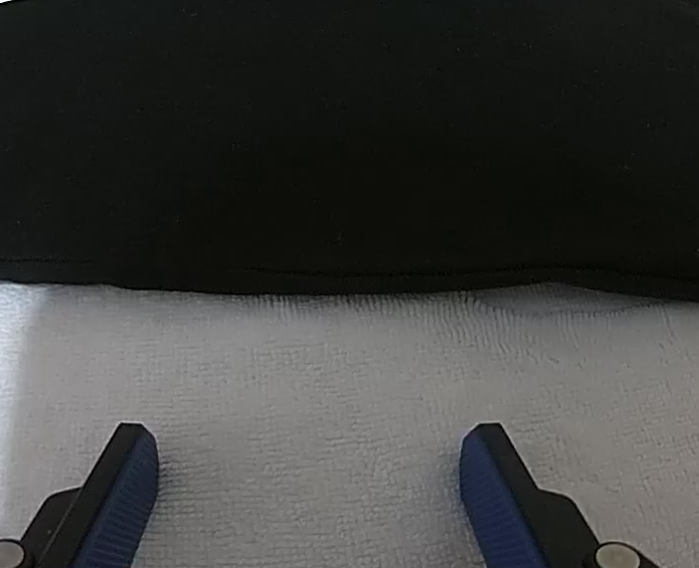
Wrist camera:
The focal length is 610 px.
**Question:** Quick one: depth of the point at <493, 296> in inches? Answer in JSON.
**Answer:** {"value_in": 6}

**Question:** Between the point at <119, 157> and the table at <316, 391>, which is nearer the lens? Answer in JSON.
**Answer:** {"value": "table at <316, 391>"}

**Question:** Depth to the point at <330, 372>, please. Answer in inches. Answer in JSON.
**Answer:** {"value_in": 5}

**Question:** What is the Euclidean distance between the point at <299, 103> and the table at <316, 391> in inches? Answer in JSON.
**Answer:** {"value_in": 4}

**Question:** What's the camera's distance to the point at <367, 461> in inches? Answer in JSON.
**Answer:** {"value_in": 5}

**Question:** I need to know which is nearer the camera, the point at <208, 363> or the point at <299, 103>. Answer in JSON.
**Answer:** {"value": "point at <208, 363>"}

